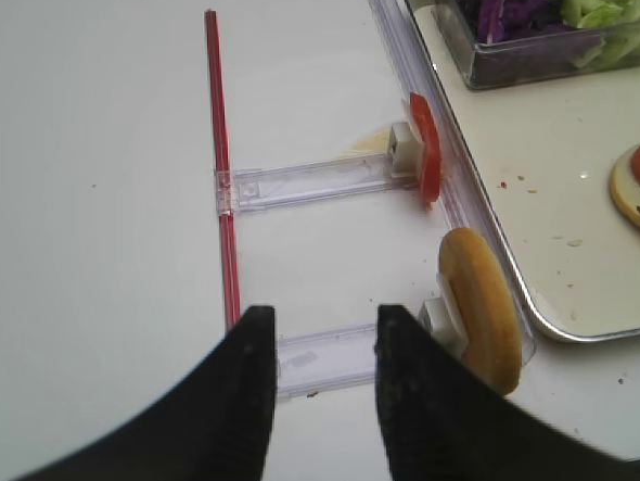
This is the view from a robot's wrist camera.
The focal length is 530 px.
Question: is the surface at (64, 427) behind the surface at (8, 198) depth-wise
A: No
B: Yes
Answer: A

Question: is the surface at (495, 296) behind the surface at (123, 187) depth-wise
A: Yes
B: No
Answer: B

Question: is the surface at (124, 384) behind the surface at (388, 330) depth-wise
A: No
B: Yes
Answer: B

